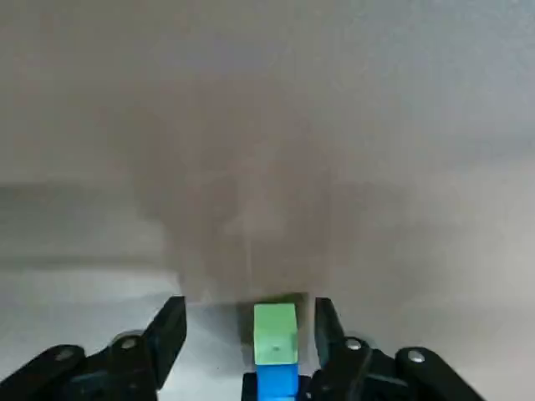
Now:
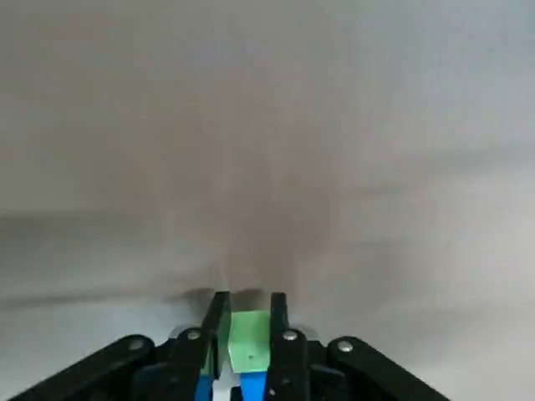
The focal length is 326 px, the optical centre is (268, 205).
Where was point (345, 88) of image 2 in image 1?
[416, 47]
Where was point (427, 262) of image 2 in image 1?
[473, 255]
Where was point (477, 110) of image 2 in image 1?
out of view
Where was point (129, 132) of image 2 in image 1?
[163, 73]
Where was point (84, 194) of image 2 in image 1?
[104, 142]
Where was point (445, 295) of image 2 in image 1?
[486, 293]
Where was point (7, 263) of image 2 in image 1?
[6, 215]
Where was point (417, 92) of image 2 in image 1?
[495, 60]
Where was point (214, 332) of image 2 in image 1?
on the gripper
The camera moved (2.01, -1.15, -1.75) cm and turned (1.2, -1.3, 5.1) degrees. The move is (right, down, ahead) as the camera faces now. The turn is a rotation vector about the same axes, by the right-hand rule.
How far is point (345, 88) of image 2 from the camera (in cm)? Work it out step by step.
Same point in image 1: (416, 47)
Lens distortion: small
Without the rotation = (416, 47) rotated by (-1.2, 1.3, -5.1) degrees = (409, 41)
Disparity in x = 409 − 345 = 64 px
Pixels from centre = 409 − 268 = 141 px
Depth = (focal length × move right − pixels from centre × move ahead) / disparity = (326 × 2.01 − 141 × (-1.75)) / 64 = (655.26 − (-246.75)) / 64 = 902.01 / 64 = 14.1 cm
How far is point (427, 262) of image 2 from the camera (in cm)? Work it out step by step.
Same point in image 1: (473, 255)
Lens distortion: small
Without the rotation = (473, 255) rotated by (-1.2, 1.3, -5.1) degrees = (488, 244)
Disparity in x = 488 − 427 = 61 px
Pixels from centre = 488 − 268 = 220 px
Depth = (focal length × move right − pixels from centre × move ahead) / disparity = (326 × 2.01 − 220 × (-1.75)) / 61 = (655.26 − (-385)) / 61 = 1040.26 / 61 = 17.1 cm
